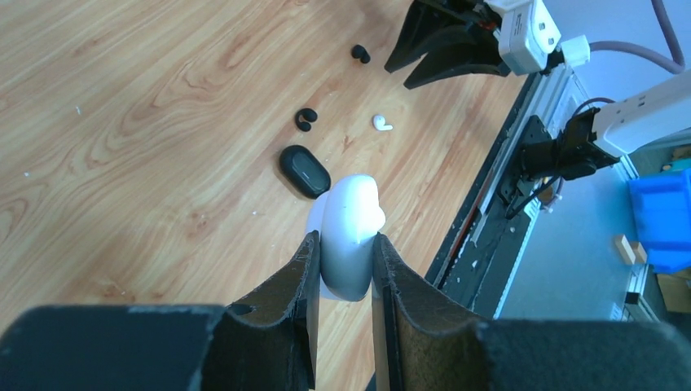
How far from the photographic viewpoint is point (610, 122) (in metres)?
0.470

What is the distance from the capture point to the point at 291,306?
3.02 inches

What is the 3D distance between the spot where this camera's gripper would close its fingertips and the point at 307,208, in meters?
0.258

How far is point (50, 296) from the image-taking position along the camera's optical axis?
275 millimetres

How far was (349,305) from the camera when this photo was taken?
0.420 m

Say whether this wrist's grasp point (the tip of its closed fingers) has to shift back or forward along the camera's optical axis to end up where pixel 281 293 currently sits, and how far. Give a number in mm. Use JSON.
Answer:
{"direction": "back", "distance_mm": 65}

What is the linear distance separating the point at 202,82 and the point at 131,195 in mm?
130

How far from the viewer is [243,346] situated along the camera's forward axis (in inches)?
1.71

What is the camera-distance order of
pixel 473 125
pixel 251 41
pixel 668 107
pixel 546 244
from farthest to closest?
1. pixel 546 244
2. pixel 473 125
3. pixel 668 107
4. pixel 251 41

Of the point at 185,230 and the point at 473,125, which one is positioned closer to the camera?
the point at 185,230

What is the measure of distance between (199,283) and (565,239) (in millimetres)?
669

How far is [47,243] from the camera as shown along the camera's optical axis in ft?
0.911

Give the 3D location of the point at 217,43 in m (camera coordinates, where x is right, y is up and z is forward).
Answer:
(-0.140, 0.162, 0.364)

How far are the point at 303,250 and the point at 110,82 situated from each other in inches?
11.80

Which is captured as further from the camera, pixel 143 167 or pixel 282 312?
pixel 143 167

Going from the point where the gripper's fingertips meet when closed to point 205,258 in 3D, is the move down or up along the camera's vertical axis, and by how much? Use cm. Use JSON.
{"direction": "down", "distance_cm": 4.0}

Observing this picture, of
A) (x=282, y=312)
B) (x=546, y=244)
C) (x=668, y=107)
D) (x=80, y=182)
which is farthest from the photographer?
(x=546, y=244)

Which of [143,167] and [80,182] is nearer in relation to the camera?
[80,182]

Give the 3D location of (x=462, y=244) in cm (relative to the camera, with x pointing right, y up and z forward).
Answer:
(16.8, -7.0, 53.5)

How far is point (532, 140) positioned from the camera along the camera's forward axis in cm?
64.6

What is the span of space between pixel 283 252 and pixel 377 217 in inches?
10.34

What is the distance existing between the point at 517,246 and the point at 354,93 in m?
0.383

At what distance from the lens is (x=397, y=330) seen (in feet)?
0.275

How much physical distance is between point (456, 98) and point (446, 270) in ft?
0.885

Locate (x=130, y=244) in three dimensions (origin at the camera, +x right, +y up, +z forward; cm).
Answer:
(-19.4, -4.0, 30.8)

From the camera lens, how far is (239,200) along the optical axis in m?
0.362

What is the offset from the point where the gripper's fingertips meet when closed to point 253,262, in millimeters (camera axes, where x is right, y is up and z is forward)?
(-101, -48, 214)
